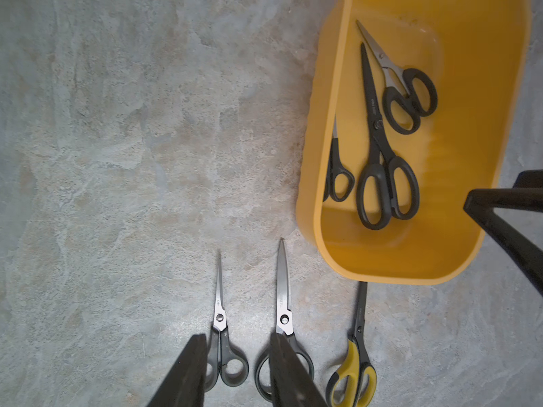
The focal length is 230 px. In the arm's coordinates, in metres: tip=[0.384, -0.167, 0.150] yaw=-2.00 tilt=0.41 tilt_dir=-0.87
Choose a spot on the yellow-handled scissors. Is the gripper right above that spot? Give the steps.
Yellow-handled scissors: at (356, 369)
Where the gripper would land: (216, 251)
Offset right in the image ≈ 0.153 m
Offset up in the image ≈ -0.131 m
Image right, in the arm's axes = (cos(yaw), sin(yaw)) = (cos(-2.00), sin(-2.00)) = (-0.416, -0.909)
Image up, in the arm's axes = (-sin(yaw), cos(yaw)) = (0.909, -0.416)
Move = offset right · image right + offset up · image up = 0.153 · (-0.416, -0.909) + (-0.131) · (0.909, -0.416) = (-0.183, -0.085) m
Target = tip + move = (0.384, -0.167) + (-0.183, -0.085) = (0.201, -0.252) m
Distance to move = √((-0.183)² + (-0.085)²) = 0.202 m
Lined up (within 0.02 m)? 0.202 ≥ 0.02, so no
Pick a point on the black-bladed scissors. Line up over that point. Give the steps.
Black-bladed scissors: at (376, 170)
Where the gripper would land: (216, 251)
Offset right in the image ≈ 0.164 m
Offset up in the image ≈ 0.075 m
Image right, in the arm's axes = (cos(yaw), sin(yaw)) = (cos(-2.00), sin(-2.00)) = (-0.416, -0.909)
Image up, in the arm's axes = (-sin(yaw), cos(yaw)) = (0.909, -0.416)
Move = offset right · image right + offset up · image up = 0.164 · (-0.416, -0.909) + 0.075 · (0.909, -0.416) = (0.000, -0.180) m
Target = tip + move = (0.384, -0.167) + (0.000, -0.180) = (0.384, -0.347) m
Distance to move = √(0.000² + (-0.180)²) = 0.180 m
Lined up to begin with (within 0.02 m)? 0.180 ≥ 0.02, so no
